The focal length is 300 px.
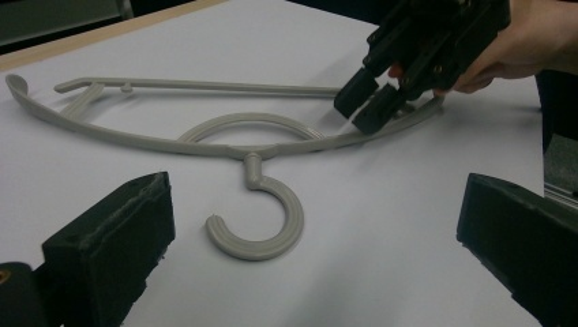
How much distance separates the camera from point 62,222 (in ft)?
0.613

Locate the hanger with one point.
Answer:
(252, 139)

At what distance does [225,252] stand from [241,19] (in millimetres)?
411

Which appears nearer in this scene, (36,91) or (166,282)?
(166,282)

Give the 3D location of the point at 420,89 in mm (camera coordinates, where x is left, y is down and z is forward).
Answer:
(-94, -53, 211)

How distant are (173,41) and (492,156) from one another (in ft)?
1.306

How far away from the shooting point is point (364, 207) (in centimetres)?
21.8

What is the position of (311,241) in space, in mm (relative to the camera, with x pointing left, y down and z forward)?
(-15, 51, 193)

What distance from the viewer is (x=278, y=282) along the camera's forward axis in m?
0.172

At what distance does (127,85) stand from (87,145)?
0.085 meters

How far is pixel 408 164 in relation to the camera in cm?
25.6

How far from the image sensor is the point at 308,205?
0.215 metres

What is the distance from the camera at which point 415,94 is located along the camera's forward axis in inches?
8.52

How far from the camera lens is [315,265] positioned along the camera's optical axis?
182 millimetres

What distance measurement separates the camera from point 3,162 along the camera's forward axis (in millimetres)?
218

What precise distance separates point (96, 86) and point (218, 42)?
0.172 metres

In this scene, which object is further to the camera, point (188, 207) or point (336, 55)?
point (336, 55)

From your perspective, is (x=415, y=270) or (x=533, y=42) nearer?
(x=415, y=270)
